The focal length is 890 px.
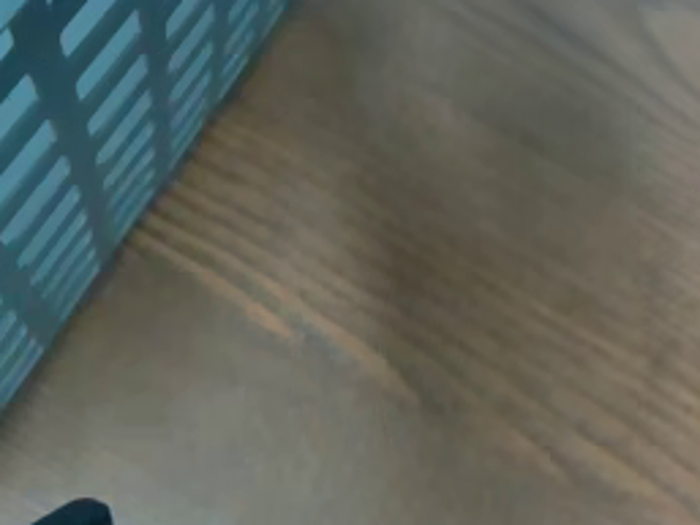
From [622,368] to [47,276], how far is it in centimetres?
25.9

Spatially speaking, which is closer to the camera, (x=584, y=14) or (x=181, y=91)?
(x=181, y=91)

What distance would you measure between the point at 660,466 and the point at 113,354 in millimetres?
251

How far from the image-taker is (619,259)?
42.9cm

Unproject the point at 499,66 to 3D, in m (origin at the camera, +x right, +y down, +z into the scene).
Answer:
(0.079, -0.103, 0.456)

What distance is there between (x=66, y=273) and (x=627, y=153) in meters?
0.282

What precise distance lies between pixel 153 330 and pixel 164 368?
0.018m

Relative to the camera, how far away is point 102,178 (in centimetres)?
28.3

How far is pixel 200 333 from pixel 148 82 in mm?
157

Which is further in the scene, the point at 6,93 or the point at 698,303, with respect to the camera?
the point at 698,303

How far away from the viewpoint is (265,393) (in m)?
0.396

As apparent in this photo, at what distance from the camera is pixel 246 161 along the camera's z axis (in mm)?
427

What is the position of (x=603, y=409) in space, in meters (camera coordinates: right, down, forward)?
(0.119, 0.069, 0.406)

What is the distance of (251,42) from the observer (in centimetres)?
37.7

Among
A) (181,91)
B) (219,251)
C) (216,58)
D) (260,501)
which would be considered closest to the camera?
(181,91)

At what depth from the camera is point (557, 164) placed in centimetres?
44.2

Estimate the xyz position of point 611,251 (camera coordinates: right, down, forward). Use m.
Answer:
(0.131, -0.005, 0.430)

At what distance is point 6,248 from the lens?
240mm

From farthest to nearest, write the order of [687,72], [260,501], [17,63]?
[687,72]
[260,501]
[17,63]

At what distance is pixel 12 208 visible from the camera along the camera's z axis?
227mm

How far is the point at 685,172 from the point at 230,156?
0.232 meters

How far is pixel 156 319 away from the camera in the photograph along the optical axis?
40.1 cm

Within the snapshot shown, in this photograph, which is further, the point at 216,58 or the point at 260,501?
the point at 260,501
